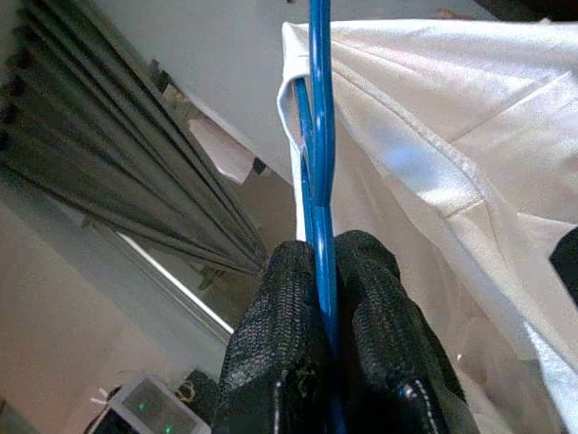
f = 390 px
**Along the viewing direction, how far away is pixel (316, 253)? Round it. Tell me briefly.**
Pixel (316, 253) has a depth from the camera of 8 cm.

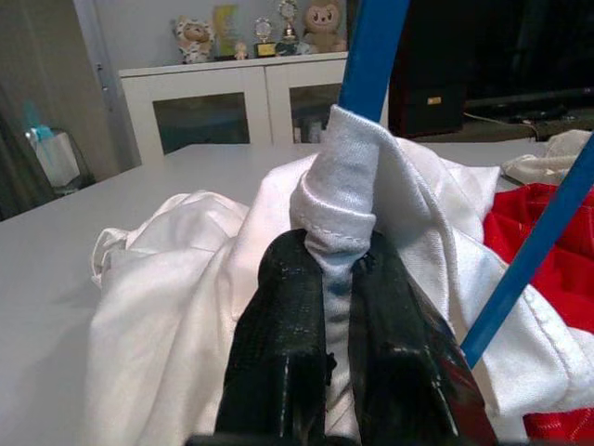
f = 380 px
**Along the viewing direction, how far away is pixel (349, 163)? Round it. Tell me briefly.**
Pixel (349, 163) has a depth from the camera of 7 cm.

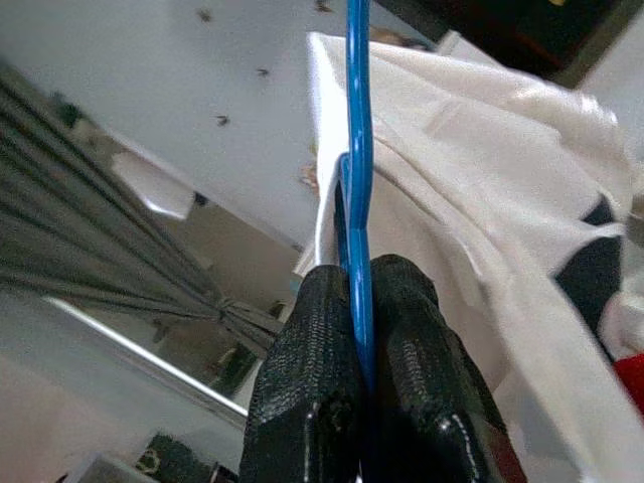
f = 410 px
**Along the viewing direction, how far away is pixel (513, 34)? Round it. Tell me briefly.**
Pixel (513, 34) has a depth from the camera of 89 cm.

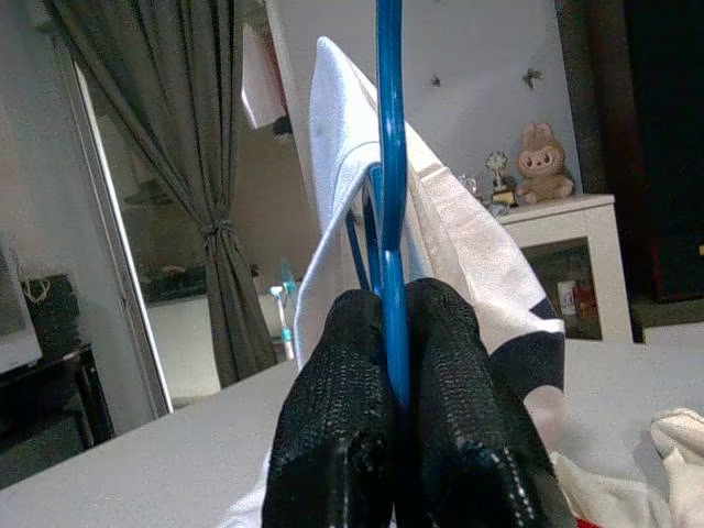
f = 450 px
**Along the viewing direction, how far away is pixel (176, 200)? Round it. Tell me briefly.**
Pixel (176, 200) has a depth from the camera of 153 cm.

